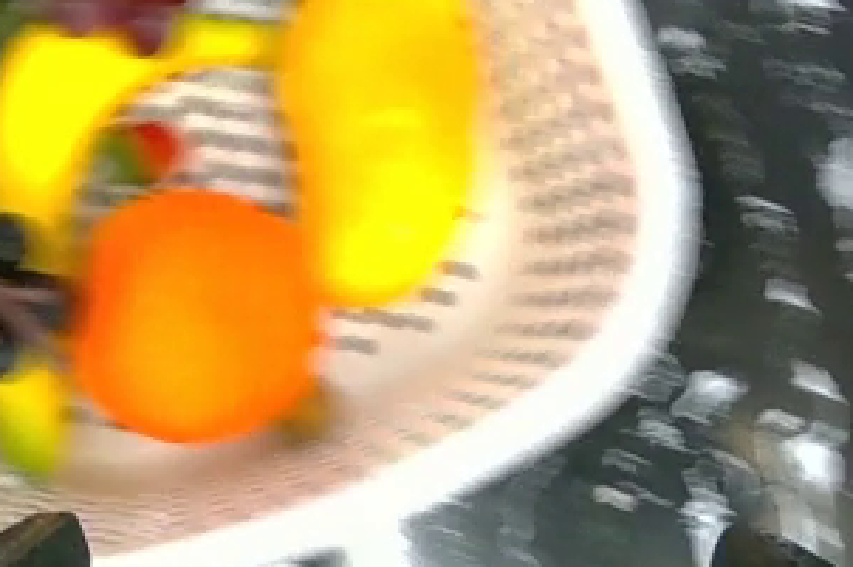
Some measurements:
If we cropped this photo down to only its left half, would the orange at [196, 314] still be in it? Yes
If the image were rotated 180 degrees, which side would the orange at [196, 314] be on, left or right? Right
